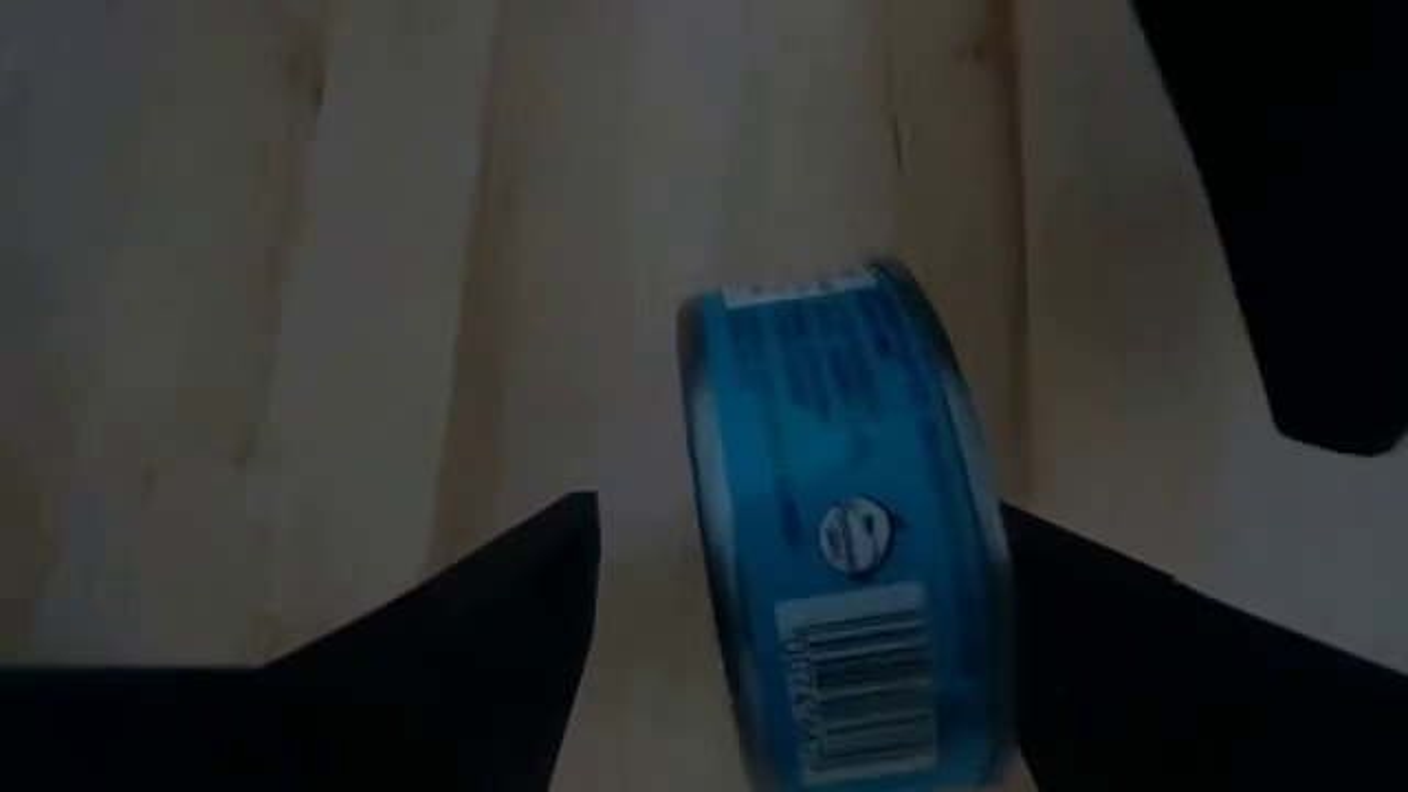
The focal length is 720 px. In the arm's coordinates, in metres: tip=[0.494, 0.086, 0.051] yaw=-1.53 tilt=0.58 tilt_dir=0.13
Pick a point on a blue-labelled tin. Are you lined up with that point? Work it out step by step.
Blue-labelled tin: pixel (837, 529)
Going straight down, the gripper lands at: (777, 521)
Error right in the image ≈ 0.005 m
Error up in the image ≈ -0.003 m
Image right, in the arm's axes = (cos(yaw), sin(yaw)) = (cos(-1.53), sin(-1.53)) = (0.041, -0.999)
Image up, in the arm's axes = (-sin(yaw), cos(yaw)) = (0.999, 0.041)
Move = error right × image right + error up × image up = 0.005 × (0.041, -0.999) + (-0.003) × (0.999, 0.041) = (-0.003, -0.005) m
New position = tip + move = (0.494, 0.086) + (-0.003, -0.005) = (0.491, 0.081) m
Length of the move = √((-0.003)² + (-0.005)²) = 0.006 m
Lined up (within 0.02 m)? 0.006 < 0.02, so yes
